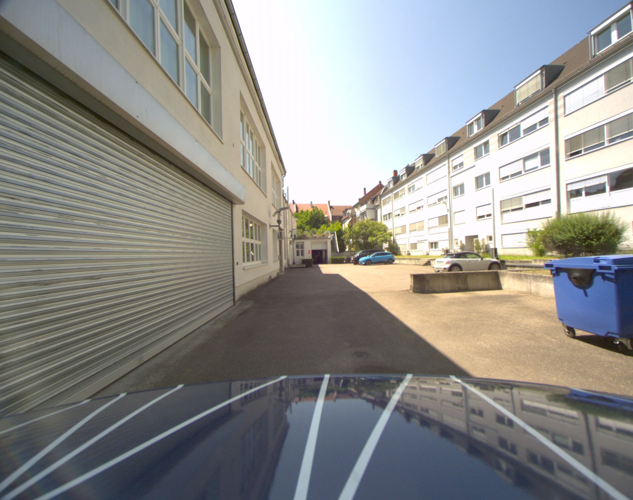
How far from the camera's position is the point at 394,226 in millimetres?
43631

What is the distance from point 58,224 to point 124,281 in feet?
3.53

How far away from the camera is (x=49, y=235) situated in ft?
8.12

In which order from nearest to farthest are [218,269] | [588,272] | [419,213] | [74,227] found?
[74,227], [588,272], [218,269], [419,213]

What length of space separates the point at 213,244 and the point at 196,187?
59.9 inches

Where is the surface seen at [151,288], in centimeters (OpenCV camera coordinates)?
(-259, 62, 396)

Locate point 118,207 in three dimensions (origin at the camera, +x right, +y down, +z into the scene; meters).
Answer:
(-2.60, -0.56, 3.36)

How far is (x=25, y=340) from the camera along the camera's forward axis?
222 centimetres

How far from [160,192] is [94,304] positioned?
203 cm

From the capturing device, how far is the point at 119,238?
3.35 metres

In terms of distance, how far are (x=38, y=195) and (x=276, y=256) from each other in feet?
48.0

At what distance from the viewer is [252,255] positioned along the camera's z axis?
38.5 ft

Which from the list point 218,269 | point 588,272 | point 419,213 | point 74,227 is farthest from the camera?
point 419,213

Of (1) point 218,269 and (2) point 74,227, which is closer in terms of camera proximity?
(2) point 74,227

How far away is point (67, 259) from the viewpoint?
8.75ft

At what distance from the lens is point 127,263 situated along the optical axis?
3453mm

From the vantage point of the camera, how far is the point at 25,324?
225cm

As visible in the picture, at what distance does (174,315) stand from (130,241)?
64.1 inches

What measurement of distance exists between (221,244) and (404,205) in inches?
1479

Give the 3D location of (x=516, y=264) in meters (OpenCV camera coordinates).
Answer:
(12.32, 0.87, 14.35)

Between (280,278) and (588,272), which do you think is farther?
(280,278)

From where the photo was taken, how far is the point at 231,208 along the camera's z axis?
7688 millimetres

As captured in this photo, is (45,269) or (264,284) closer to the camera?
(45,269)
